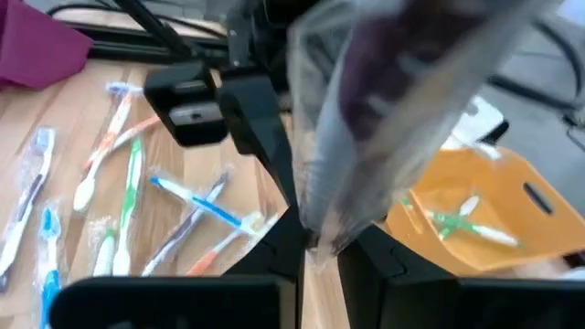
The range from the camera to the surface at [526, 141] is 231 cm.
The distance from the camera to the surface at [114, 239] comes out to 29 cm.
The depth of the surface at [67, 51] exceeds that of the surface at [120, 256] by 14 cm.
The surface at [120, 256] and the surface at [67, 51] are 32 cm apart.
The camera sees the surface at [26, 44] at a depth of 36 cm.
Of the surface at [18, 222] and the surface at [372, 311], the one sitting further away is the surface at [18, 222].
